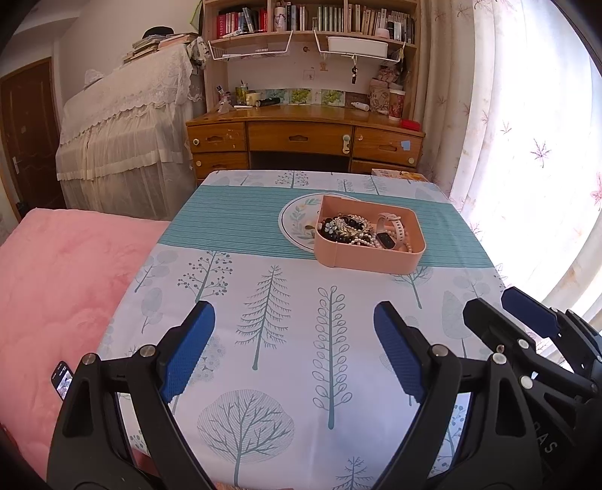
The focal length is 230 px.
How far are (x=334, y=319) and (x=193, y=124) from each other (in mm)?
1140

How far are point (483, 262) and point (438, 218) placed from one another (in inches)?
5.98

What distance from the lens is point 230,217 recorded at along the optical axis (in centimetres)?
45.0

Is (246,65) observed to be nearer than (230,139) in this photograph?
No

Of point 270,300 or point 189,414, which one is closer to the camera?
point 189,414

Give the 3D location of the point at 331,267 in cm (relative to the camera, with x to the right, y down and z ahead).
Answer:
(5.5, 4.5, 34.5)

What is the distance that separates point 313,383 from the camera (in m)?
0.213

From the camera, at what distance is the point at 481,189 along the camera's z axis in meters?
0.518

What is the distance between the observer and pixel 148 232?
1.990ft

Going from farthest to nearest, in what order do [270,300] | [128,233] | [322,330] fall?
[128,233] → [270,300] → [322,330]

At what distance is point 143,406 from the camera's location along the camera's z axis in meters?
0.043

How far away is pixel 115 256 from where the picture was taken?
52.4 cm

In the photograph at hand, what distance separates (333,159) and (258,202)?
684mm

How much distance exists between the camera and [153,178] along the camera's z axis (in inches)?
43.80

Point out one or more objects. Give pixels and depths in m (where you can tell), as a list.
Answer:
- pearl necklace (363,240)
- pink tray (371,265): 0.331 m
- flat yellow box (398,173)
- table (271,241): 0.394 m
- pale pink watch (393,224)
- wooden desk (301,137): 0.994 m

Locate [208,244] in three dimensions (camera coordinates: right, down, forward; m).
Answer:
(-0.153, 0.013, 0.388)

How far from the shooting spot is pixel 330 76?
47.92 inches

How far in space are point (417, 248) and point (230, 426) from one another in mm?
364
